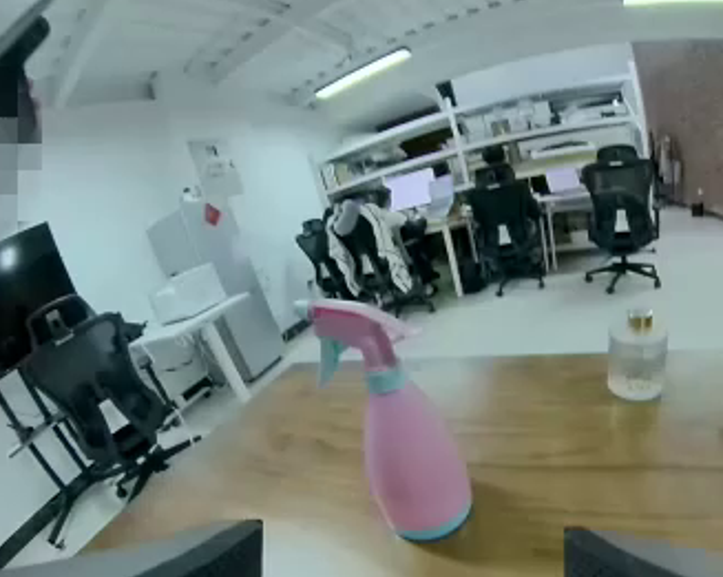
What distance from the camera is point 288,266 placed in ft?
12.575

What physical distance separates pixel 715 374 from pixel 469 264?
299.9 centimetres

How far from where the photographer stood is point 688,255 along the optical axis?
254.9 centimetres

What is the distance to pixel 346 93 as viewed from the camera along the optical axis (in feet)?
13.782

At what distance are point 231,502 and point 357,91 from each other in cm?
464.0

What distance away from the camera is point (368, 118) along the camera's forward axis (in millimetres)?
4574

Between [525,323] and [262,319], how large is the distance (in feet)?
7.520

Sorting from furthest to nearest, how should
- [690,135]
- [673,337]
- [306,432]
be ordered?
[690,135] > [673,337] > [306,432]

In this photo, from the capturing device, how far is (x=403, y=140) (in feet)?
12.845

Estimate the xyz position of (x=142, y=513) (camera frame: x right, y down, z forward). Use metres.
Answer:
(-0.467, 0.423, 0.538)

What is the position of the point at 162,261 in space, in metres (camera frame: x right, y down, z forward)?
(-1.650, -0.268, 2.720)

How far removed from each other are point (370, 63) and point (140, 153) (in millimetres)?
2181

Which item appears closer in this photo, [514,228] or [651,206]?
[651,206]

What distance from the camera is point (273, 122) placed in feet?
12.378

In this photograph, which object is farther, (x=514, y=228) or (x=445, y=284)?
(x=445, y=284)

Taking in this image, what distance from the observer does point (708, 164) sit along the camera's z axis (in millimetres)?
3199

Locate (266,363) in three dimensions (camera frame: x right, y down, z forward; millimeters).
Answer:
(-904, 678, 3099)

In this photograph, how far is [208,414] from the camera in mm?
2473

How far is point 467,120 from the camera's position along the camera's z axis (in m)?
3.564

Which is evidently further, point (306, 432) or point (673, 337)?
point (673, 337)

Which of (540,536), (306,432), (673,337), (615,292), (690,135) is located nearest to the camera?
(540,536)

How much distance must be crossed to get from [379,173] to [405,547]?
12.733 ft

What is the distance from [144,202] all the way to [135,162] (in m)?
0.343
